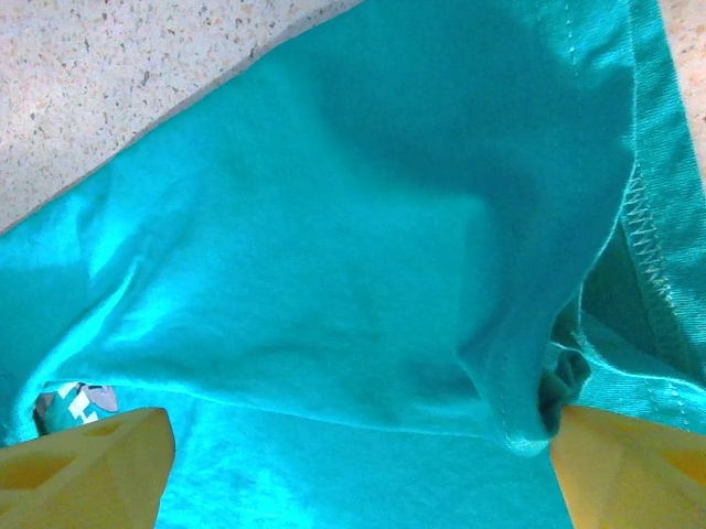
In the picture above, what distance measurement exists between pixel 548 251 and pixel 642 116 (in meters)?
0.039

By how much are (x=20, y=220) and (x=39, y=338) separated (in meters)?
0.081

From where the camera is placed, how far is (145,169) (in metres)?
0.200

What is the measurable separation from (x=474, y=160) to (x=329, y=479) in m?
0.146

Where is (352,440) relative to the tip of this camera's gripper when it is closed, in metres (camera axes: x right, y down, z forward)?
(-0.002, 0.036, 0.084)

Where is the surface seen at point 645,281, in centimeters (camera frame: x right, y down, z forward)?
(7.6, 0.3, 11.2)

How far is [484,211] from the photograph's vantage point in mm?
128

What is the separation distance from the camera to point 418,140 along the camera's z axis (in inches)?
5.34

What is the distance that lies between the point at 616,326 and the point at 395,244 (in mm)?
70

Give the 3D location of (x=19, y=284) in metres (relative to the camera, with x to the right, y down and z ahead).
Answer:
(-0.226, 0.011, 0.287)

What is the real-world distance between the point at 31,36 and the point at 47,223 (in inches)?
4.00

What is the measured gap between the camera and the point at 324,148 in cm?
15.2

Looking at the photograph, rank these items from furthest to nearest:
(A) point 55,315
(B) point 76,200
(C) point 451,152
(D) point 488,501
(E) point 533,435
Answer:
(A) point 55,315 → (B) point 76,200 → (D) point 488,501 → (C) point 451,152 → (E) point 533,435

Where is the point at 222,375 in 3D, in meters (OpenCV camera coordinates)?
(-0.062, 0.050, 0.202)

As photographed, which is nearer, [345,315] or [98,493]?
[98,493]

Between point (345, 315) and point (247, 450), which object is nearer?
point (345, 315)

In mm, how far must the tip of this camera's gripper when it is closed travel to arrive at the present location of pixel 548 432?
47

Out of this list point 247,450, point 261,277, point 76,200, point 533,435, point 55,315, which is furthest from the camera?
point 55,315

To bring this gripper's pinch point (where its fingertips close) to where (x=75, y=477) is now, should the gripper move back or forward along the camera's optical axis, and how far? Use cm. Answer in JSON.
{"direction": "back", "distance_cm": 2.9}

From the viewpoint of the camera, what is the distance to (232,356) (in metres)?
0.199

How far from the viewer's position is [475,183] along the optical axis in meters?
0.129

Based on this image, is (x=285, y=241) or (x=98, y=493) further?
(x=285, y=241)

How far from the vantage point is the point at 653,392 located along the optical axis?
0.115 m

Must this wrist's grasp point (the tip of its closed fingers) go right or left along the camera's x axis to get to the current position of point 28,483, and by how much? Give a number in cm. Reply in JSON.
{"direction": "left", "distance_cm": 5.7}

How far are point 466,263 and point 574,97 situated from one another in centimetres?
5.4

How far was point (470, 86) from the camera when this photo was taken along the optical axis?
124 millimetres

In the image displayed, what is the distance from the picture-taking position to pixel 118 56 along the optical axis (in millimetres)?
200
